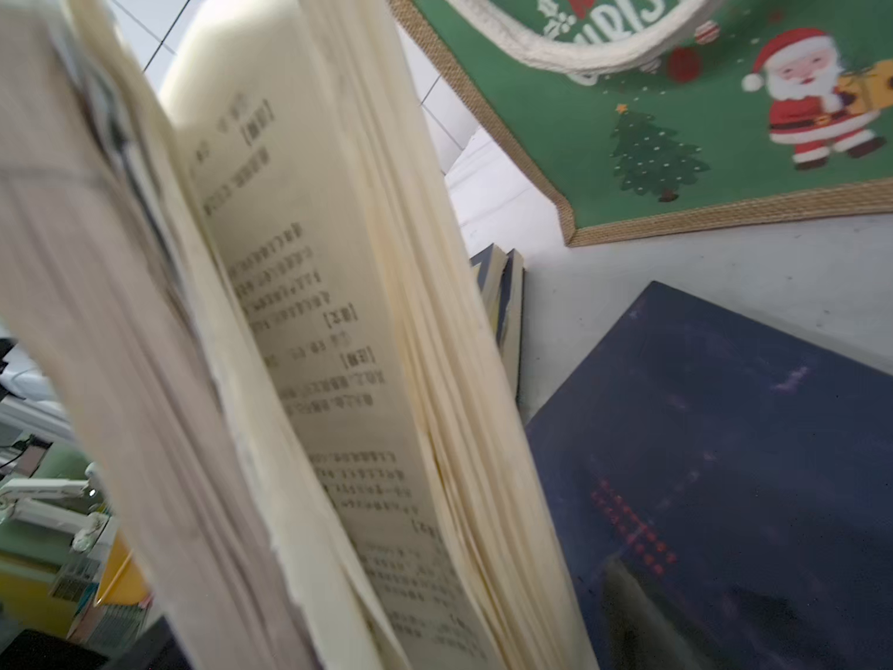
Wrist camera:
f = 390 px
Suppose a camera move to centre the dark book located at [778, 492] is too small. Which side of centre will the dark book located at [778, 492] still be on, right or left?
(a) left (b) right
b
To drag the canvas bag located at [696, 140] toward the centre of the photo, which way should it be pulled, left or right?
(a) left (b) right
a
